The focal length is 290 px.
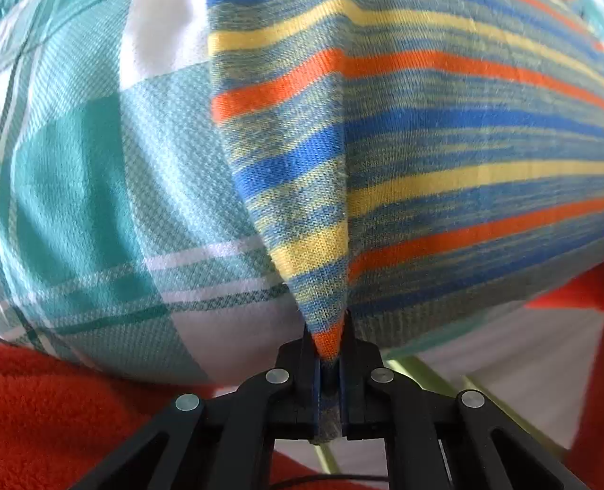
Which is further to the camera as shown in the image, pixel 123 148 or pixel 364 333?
pixel 364 333

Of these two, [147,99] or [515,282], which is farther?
[515,282]

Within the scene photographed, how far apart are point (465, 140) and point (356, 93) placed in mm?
41

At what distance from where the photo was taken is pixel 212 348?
9.9 cm

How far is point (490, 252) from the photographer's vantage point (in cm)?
9.5

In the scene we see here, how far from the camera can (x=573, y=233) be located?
0.10 m

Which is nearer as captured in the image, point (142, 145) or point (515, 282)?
point (142, 145)

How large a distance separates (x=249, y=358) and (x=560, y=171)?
0.15m

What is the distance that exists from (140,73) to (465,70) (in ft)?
0.38

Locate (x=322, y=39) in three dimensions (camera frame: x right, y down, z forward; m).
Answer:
(0.005, -0.064, 0.075)

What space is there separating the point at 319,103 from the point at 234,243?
0.05m

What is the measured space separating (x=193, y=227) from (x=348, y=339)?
0.06 metres

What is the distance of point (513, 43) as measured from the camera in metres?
0.08

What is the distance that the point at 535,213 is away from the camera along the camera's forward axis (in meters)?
0.09

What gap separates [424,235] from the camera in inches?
3.67

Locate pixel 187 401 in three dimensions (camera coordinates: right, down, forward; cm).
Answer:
(-3.1, 4.1, 6.5)

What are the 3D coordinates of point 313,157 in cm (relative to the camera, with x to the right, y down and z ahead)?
(0.3, -2.4, 7.9)

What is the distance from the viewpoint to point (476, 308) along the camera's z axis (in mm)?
106

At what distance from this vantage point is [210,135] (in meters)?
0.08

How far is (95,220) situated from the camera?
0.08m

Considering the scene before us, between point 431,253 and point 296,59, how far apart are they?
3.14 inches
